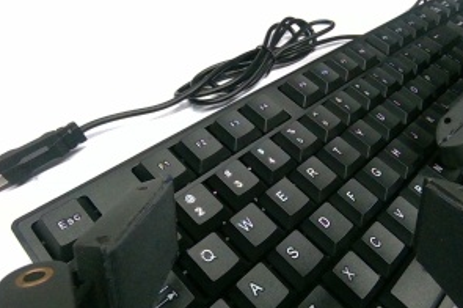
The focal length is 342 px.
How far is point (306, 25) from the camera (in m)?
0.243
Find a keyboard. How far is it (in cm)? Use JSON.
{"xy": [327, 169], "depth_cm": 14.8}
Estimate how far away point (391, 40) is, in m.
0.224
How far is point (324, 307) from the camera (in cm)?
11.3
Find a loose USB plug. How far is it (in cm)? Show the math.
Position in the image: (21, 159)
Edges: (19, 147), (33, 175)
Apparent span = √((33 - 19)² + (175 - 147)²) = 31 px
Real span ≈ 1.3 cm
Depth = focal length × real span / apparent span = 342 × 1.3 / 31 = 14.3 cm
